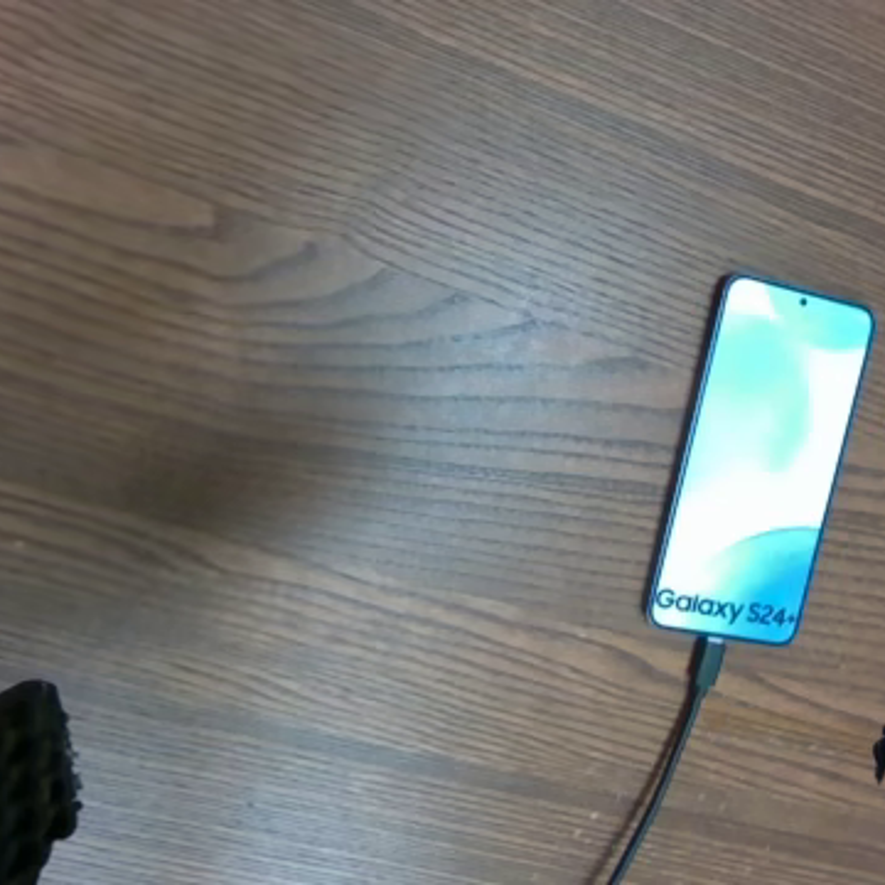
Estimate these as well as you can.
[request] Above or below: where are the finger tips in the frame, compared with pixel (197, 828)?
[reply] above
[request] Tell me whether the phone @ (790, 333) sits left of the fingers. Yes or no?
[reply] no
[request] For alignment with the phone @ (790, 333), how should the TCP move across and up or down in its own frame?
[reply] right by 14.3 cm; down by 3.5 cm
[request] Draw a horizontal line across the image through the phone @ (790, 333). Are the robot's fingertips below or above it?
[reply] below
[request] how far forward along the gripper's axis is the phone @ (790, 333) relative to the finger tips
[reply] approximately 25.7 cm
